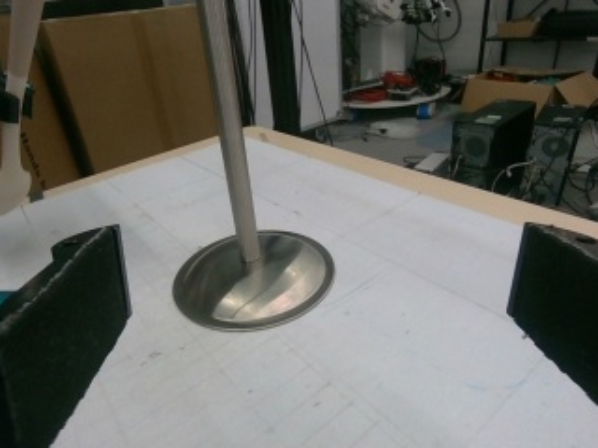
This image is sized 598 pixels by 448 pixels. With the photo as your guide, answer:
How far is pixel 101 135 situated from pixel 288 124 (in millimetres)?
858

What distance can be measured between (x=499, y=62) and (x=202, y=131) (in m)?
2.59

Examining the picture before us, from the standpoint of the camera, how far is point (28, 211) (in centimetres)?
55.6

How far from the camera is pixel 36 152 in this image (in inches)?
62.20

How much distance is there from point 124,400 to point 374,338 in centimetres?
17.7

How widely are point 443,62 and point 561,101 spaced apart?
4.159ft

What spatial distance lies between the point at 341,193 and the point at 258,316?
23.2 cm

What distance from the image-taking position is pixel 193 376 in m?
0.28

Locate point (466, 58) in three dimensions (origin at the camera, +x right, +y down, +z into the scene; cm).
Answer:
(138.7, -137.9, 346.3)

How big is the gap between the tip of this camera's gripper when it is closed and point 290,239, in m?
0.29

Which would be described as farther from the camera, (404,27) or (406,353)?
(404,27)

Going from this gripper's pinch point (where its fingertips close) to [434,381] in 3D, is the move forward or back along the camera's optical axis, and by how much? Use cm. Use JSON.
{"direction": "forward", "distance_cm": 14.4}

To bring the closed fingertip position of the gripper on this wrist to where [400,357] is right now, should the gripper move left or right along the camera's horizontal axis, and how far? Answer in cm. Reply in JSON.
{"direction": "right", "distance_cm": 6.6}

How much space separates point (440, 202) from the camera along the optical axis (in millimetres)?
454

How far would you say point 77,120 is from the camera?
170.1 cm

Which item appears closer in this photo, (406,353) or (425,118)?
(406,353)

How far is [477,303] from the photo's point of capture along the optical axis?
31.5cm

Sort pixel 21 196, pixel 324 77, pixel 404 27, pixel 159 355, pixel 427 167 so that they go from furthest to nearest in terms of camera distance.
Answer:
pixel 404 27 → pixel 324 77 → pixel 427 167 → pixel 21 196 → pixel 159 355

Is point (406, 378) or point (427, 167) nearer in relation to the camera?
point (406, 378)

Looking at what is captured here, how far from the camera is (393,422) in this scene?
0.767 feet

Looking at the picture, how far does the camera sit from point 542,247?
8.2 cm

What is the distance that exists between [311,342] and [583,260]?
0.24 m

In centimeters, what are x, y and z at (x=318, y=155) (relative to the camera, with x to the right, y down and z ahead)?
(3.1, -11.0, 66.1)

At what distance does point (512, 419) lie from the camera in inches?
9.05

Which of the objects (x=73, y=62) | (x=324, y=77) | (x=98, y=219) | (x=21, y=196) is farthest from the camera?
(x=324, y=77)

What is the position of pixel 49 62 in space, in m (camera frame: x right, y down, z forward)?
(-1.035, -0.671, 1.608)

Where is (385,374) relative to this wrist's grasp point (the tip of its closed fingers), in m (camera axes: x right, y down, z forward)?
(0.054, 0.088, 0.152)
